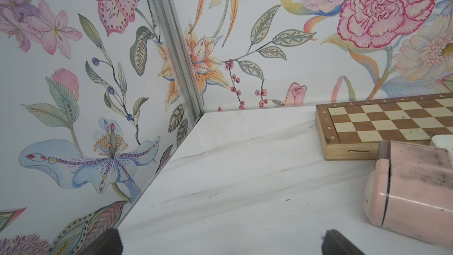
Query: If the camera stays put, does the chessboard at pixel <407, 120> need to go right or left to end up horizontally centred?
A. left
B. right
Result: A. left
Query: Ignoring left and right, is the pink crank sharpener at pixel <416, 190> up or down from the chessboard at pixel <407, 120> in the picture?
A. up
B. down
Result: B. down
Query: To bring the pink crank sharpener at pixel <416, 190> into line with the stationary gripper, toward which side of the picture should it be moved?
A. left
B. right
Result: A. left
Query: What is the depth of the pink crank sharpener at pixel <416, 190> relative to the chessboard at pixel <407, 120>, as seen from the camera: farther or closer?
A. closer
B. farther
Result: A. closer
